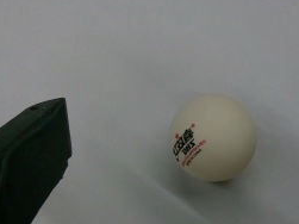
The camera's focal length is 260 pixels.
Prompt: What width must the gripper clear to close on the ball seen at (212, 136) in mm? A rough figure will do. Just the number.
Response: 34

